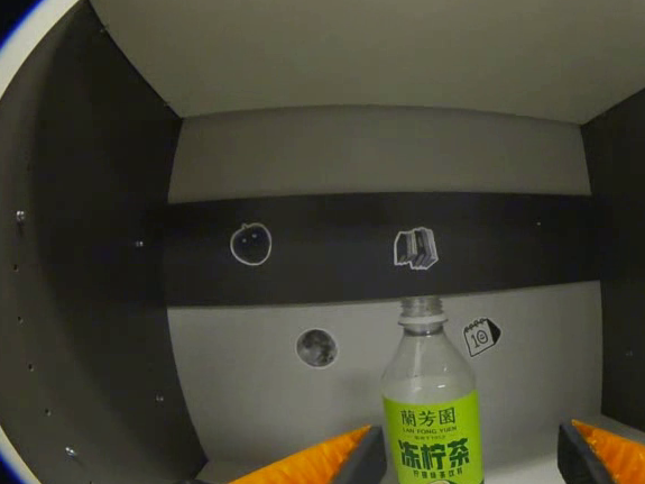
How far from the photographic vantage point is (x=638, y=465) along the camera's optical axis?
0.061 meters

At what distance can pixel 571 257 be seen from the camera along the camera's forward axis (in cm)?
33.3

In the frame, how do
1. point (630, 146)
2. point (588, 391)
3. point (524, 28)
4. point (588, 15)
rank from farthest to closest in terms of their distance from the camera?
point (588, 391), point (630, 146), point (524, 28), point (588, 15)

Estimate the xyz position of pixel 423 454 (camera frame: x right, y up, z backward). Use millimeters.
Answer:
(49, -148, -179)

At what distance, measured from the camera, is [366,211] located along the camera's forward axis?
35.4 centimetres

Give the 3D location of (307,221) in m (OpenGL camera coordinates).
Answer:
(-0.015, 0.022, -0.358)

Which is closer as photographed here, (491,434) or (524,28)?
(524,28)

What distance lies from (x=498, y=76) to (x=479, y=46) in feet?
0.192

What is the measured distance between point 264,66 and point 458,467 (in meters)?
0.392

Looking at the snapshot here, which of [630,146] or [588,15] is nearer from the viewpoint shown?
[588,15]

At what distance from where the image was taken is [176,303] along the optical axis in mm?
360

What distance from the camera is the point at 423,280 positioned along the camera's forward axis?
339mm

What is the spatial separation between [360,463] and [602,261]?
1.262 ft

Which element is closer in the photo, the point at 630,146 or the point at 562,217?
the point at 630,146

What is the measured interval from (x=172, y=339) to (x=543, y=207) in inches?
17.49

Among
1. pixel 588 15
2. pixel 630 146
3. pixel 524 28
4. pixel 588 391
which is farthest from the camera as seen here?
pixel 588 391

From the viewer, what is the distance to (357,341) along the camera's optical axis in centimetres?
33.8

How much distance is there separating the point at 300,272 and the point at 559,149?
34.3 centimetres

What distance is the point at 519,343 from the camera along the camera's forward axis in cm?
32.4

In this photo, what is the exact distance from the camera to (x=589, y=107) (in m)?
0.309

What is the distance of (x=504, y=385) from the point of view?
31.9 centimetres

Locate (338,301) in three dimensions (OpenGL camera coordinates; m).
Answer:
(0.014, -0.064, -0.344)

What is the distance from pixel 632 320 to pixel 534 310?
0.117m
